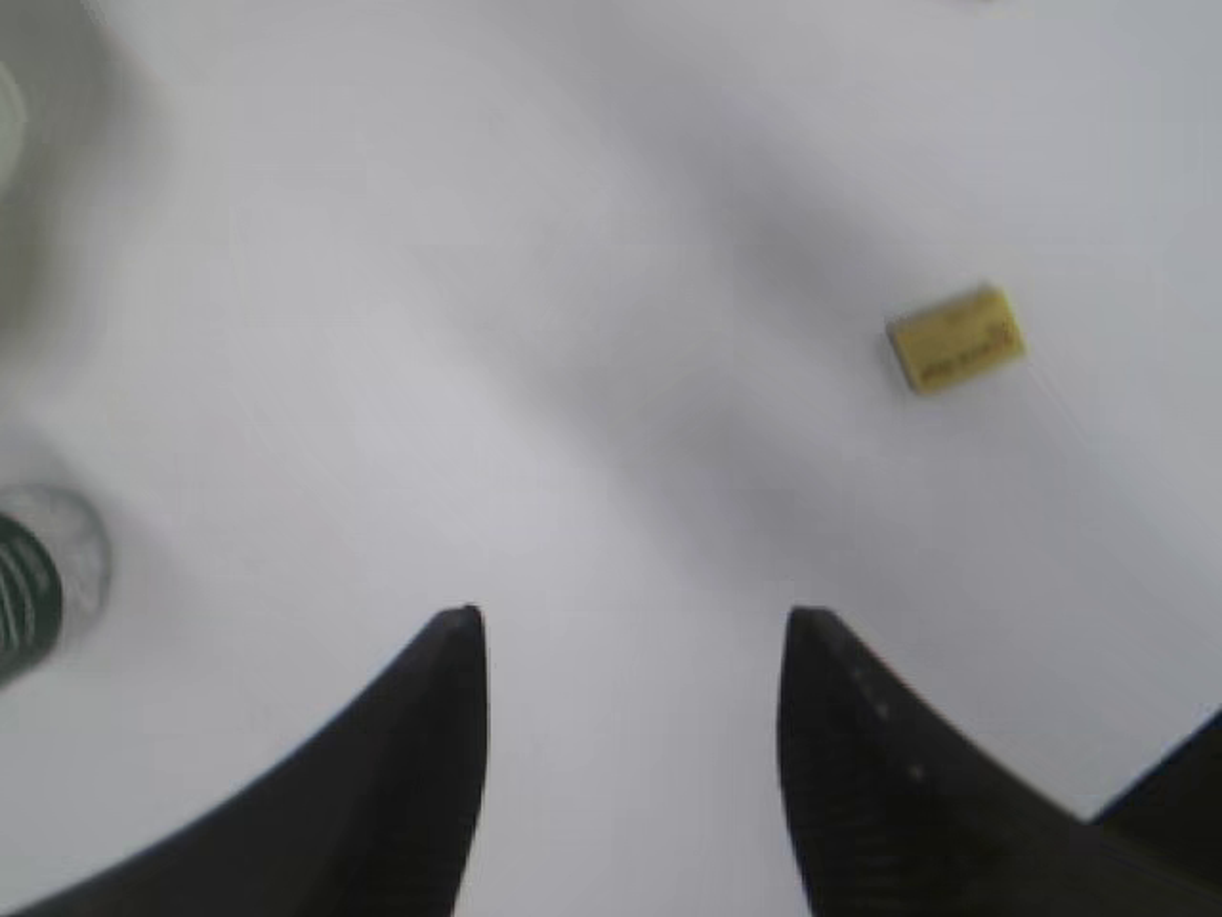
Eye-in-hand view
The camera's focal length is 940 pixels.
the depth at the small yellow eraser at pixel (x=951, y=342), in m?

0.268

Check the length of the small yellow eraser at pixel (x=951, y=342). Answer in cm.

3.2

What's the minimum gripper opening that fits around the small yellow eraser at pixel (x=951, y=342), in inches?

0.9

